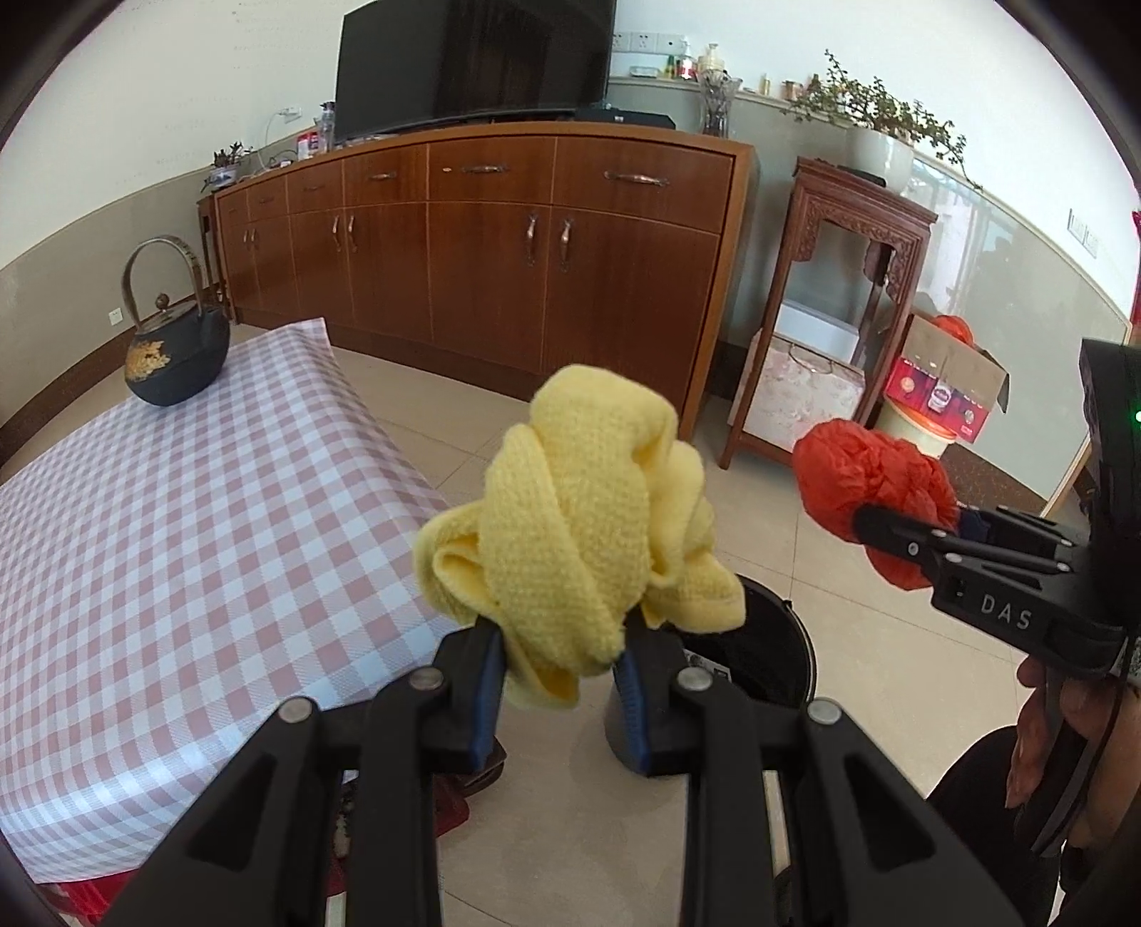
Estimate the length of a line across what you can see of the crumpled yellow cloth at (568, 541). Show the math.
Physical size ≈ 5.6 cm
Opposite edges: (513, 426), (622, 652)
Apparent size = √((622 - 513)² + (652 - 426)²) = 251 px
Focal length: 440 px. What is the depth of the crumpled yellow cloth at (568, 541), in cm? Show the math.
Depth = focal length × physical size / apparent size = 440 × 5.6 / 251 = 9.8 cm
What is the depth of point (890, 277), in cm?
60.6
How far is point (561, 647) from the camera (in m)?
0.088
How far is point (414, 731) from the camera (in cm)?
6.1
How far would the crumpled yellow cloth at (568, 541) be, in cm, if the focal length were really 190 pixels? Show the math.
Depth = focal length × physical size / apparent size = 190 × 5.6 / 251 = 4.2 cm
